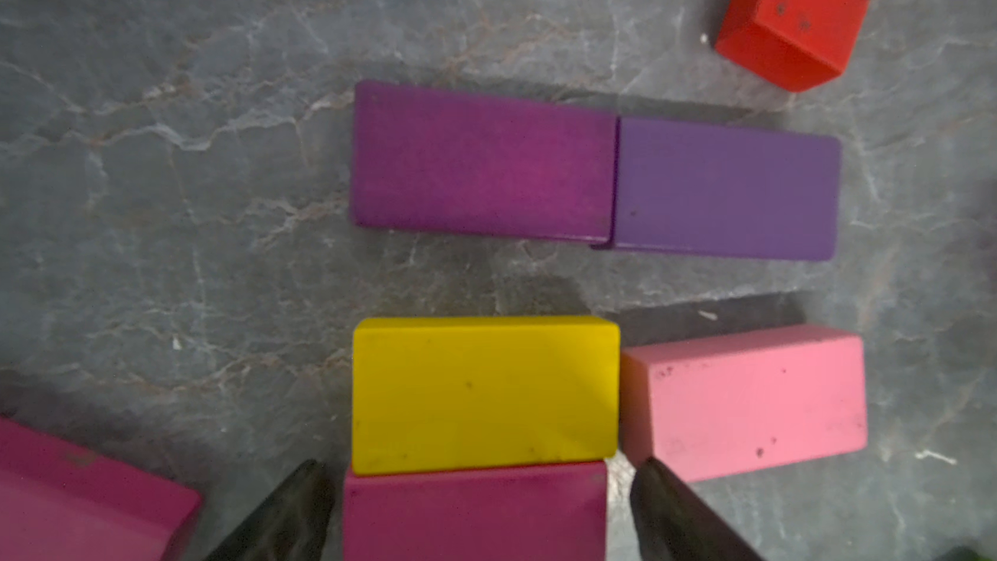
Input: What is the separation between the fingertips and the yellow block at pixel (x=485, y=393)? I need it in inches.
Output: 0.9 inches
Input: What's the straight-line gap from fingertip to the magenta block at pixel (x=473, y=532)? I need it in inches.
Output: 0.4 inches
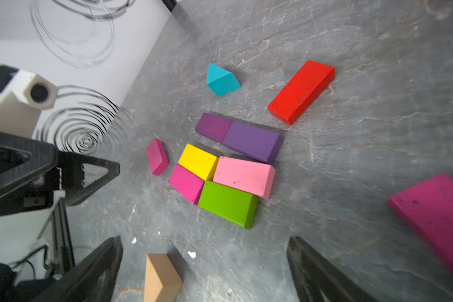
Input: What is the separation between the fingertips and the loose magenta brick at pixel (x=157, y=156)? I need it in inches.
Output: 8.2 inches
